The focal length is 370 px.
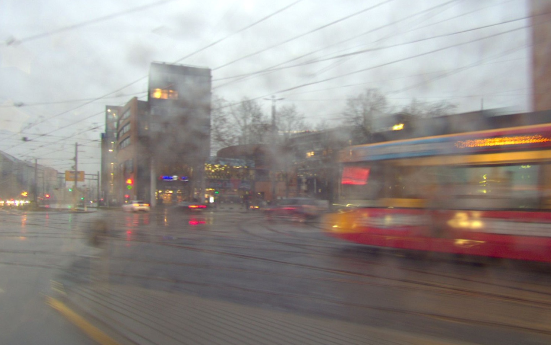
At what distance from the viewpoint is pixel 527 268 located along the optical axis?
26.0 ft

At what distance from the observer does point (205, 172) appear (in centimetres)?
5923

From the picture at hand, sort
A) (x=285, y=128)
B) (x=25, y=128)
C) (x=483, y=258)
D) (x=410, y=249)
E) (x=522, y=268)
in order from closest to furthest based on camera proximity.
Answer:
(x=522, y=268) → (x=483, y=258) → (x=410, y=249) → (x=25, y=128) → (x=285, y=128)

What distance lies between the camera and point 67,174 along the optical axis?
245ft

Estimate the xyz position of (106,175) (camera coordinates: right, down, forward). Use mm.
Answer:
(-32292, 588, 68946)

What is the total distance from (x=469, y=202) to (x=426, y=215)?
3.18 feet

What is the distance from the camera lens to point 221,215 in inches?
1534

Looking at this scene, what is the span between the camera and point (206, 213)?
129 ft

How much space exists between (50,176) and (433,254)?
80759mm

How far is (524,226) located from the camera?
775 centimetres

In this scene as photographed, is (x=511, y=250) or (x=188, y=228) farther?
(x=188, y=228)

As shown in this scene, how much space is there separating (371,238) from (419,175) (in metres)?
2.07

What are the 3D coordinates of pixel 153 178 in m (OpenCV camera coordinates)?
(-23.62, 1.14, 70.53)

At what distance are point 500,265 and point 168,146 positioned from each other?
5367cm

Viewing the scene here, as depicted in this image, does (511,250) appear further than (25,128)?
No

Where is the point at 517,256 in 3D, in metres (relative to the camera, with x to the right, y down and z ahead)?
(4.96, 1.68, 7.80)

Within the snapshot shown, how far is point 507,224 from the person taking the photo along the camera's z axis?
7.98 meters

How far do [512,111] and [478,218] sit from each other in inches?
90.8

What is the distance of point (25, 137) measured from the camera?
26.1m

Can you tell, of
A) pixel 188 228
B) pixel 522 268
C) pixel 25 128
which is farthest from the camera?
pixel 25 128

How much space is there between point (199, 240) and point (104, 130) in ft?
50.3

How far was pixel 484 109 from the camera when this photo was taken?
28.6ft

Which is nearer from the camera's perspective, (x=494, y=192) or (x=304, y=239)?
(x=494, y=192)
